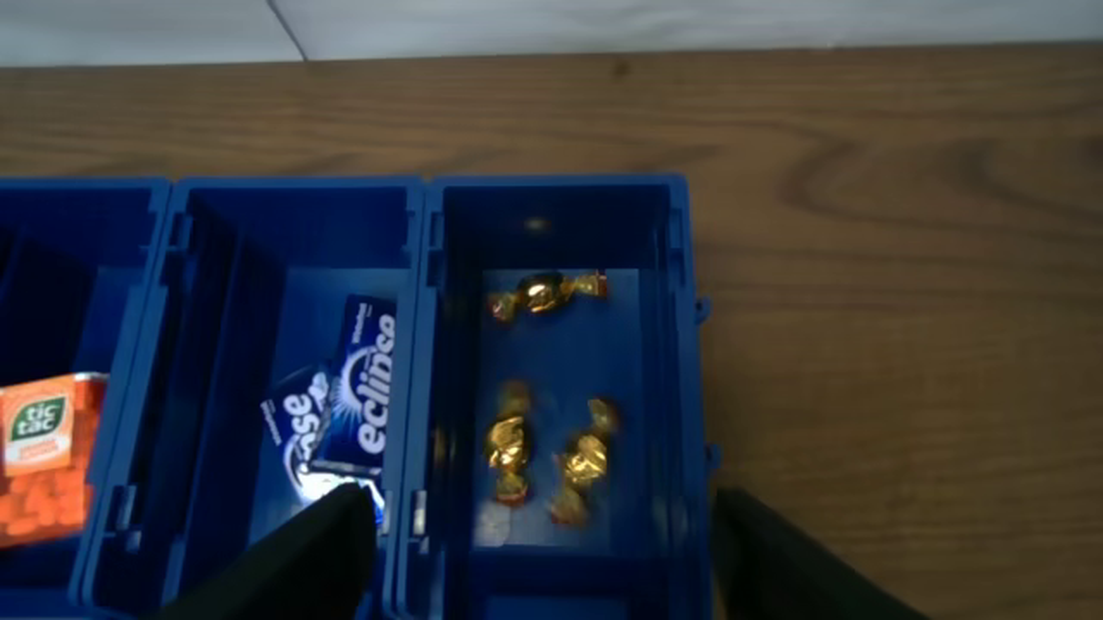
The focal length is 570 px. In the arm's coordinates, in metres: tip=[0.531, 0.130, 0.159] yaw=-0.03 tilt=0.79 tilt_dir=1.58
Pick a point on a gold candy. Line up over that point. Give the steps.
Gold candy: pixel (545, 291)
Going straight down, the gripper lands at: (560, 489)
Error right in the picture ~ -0.010 m
Error up in the picture ~ 0.092 m
Picture right, in the arm's axes = (cos(yaw), sin(yaw)) = (cos(-0.03), sin(-0.03)) = (1.000, -0.030)
Picture up, in the arm's axes = (-sin(yaw), cos(yaw)) = (0.030, 1.000)
Move = error right * picture right + error up * picture up = -0.010 * (1.000, -0.030) + 0.092 * (0.030, 1.000) = (-0.007, 0.092) m
New position = tip + move = (0.531, 0.130) + (-0.007, 0.092) = (0.524, 0.222) m
Distance to move = sqrt((-0.007)**2 + 0.092**2) = 0.092 m
Lined up before moving (within 0.02 m)? 0.092 >= 0.02, so no
